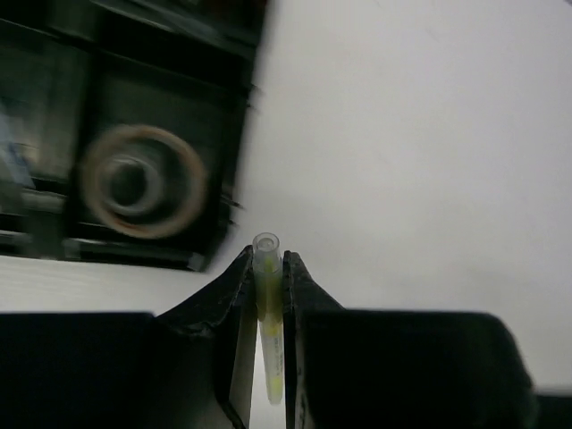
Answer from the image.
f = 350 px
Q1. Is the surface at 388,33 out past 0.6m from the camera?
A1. No

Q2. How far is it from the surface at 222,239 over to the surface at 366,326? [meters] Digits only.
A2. 0.238

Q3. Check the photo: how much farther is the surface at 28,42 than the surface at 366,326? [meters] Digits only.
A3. 0.229

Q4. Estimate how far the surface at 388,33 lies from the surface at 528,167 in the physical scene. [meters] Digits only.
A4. 0.296

